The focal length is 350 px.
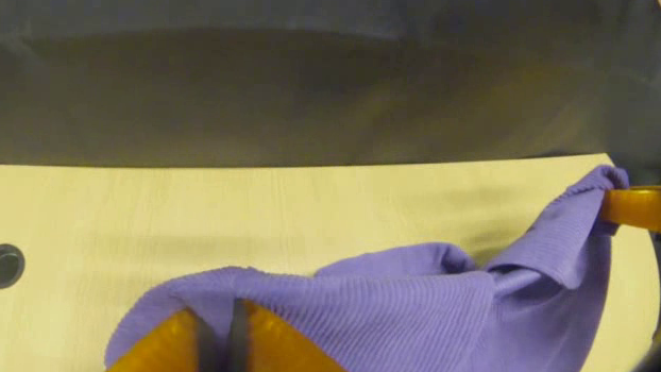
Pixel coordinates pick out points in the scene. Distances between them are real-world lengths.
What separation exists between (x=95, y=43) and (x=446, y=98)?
0.34 meters

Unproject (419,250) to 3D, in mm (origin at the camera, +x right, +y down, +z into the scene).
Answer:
(87, 69, 314)

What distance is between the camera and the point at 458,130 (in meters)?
0.39

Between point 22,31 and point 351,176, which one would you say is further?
point 351,176

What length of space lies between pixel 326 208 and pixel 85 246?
244 millimetres

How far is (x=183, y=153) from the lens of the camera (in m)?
0.33

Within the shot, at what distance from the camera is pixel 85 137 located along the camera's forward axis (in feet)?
0.90

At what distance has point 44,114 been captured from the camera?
0.772 ft

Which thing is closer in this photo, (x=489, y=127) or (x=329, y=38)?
(x=329, y=38)

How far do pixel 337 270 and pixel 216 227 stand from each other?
0.12m

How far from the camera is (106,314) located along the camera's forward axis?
0.22m

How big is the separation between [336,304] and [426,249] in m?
0.17

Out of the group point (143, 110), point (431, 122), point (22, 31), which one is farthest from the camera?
point (431, 122)

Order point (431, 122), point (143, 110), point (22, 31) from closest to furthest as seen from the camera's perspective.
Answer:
1. point (22, 31)
2. point (143, 110)
3. point (431, 122)

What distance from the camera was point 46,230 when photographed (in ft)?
0.79

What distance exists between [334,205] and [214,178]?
131 millimetres

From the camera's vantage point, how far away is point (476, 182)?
443 millimetres

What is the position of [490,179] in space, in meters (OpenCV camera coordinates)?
(0.234, -0.005, 0.453)

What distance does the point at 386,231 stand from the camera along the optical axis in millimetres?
358

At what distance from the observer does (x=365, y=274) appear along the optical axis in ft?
0.98

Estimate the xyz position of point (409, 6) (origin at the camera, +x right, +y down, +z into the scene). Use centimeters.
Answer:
(7.6, -15.6, 23.6)

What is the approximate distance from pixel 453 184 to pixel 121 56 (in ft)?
1.33
